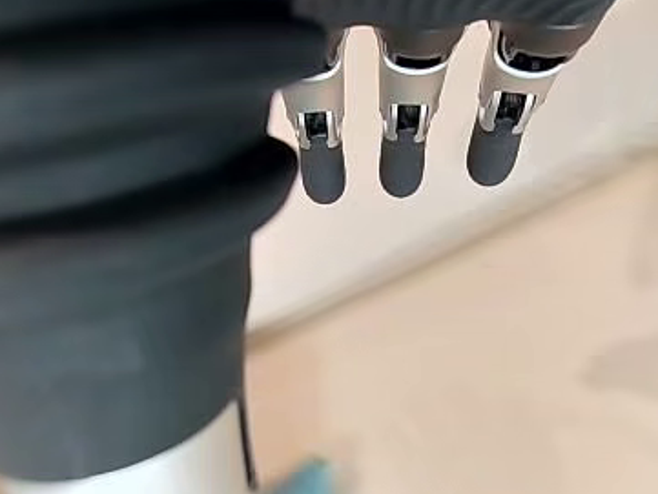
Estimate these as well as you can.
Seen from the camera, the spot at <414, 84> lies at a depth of 15 centimetres.
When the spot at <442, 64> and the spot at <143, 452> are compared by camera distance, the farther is the spot at <442, 64>.
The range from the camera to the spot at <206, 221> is 6 centimetres.
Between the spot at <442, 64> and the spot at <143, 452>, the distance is 12 centimetres.
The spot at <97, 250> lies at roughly 6 centimetres from the camera.
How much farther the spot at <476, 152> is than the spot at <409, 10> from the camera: 8 centimetres.
